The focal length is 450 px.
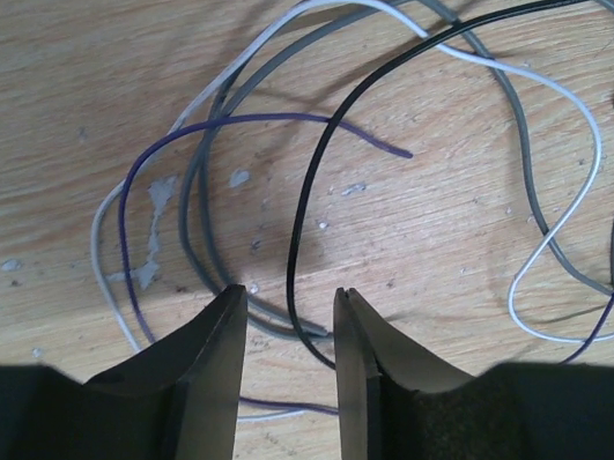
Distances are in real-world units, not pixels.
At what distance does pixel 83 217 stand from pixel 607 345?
9.40 inches

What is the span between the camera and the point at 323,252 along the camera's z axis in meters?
0.161

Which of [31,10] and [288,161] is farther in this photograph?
[288,161]

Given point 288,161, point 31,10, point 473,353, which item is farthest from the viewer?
point 473,353

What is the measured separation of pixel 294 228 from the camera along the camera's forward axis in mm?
152

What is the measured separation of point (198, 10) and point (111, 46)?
25mm

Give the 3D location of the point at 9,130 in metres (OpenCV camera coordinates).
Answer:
(-0.081, -0.027, 0.120)

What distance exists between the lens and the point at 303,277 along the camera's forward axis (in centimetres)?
16.3

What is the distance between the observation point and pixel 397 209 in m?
0.162

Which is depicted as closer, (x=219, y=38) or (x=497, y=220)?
(x=219, y=38)

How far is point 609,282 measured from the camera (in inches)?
8.07

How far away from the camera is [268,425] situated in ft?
0.619

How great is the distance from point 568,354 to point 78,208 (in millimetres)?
222

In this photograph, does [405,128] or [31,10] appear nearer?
[31,10]

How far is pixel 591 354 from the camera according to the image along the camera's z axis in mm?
222

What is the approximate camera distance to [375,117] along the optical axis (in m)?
0.146

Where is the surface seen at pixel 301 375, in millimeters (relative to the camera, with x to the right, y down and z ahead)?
(-2, 59, 181)

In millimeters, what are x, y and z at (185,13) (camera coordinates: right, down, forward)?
(-32, -58, 121)

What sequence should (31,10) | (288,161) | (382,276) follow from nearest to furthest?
1. (31,10)
2. (288,161)
3. (382,276)

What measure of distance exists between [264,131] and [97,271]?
0.069 metres

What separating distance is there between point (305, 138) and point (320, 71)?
0.020 metres

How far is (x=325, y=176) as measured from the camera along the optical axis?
15.0 cm

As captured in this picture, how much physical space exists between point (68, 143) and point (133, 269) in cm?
4.4
